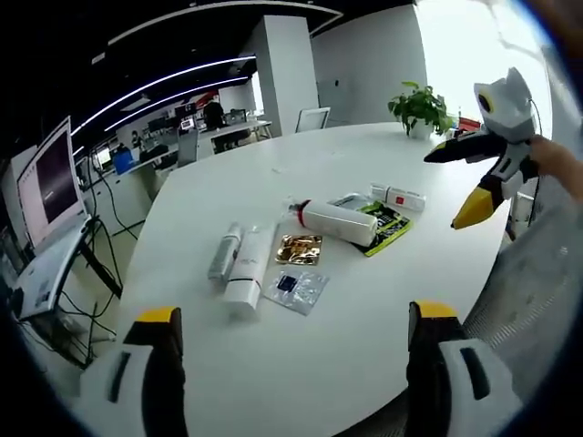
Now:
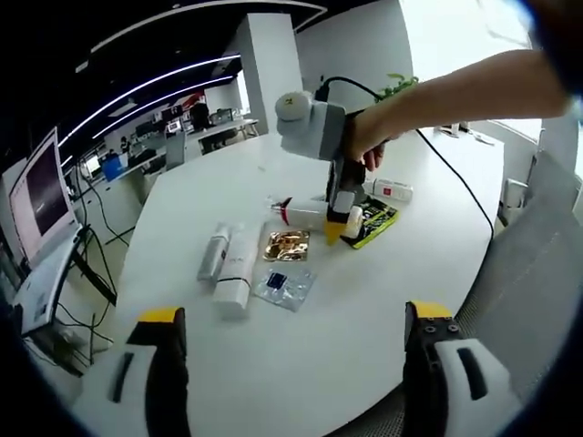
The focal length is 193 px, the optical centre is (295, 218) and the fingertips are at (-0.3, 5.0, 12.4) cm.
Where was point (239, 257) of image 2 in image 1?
[250, 258]
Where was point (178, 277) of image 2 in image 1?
[188, 274]
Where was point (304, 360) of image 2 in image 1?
[311, 363]
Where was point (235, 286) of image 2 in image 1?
[246, 286]
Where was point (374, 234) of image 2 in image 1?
[387, 242]
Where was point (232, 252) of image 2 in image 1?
[244, 253]
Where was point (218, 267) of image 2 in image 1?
[229, 266]
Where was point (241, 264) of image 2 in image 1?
[253, 265]
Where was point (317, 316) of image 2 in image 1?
[327, 320]
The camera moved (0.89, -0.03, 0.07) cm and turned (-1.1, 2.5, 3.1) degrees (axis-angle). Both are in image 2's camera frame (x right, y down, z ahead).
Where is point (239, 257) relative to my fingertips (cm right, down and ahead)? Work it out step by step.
Match in image 1: (250, 258)
Lens distortion: small
With the camera's turn undone = (250, 258) rotated by (1.1, -2.5, -3.1) degrees = (243, 257)
Disparity in x = 243 - 239 = 4 px, too small to triangulate
Depth ~ 24.9 cm
Right of the camera ~ -7.6 cm
Down from the camera ~ 5.3 cm
From the fingertips = (right, down, depth) - fingertips = (-7.6, 5.3, 24.9) - (-0.3, 5.0, 12.4) = (-7.3, 0.3, 12.5) cm
Would the fingertips close on that exact spot? no
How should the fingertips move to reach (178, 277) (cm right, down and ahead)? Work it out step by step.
Match in image 1: (188, 274)
Lens distortion: too large to triangulate
Depth ~ 26.5 cm
Right of the camera ~ -19.2 cm
Down from the camera ~ 9.7 cm
From the fingertips = (right, down, depth) - fingertips = (-19.2, 9.7, 26.5) - (-0.3, 5.0, 12.4) = (-18.9, 4.7, 14.1) cm
Would the fingertips close on that exact spot? no
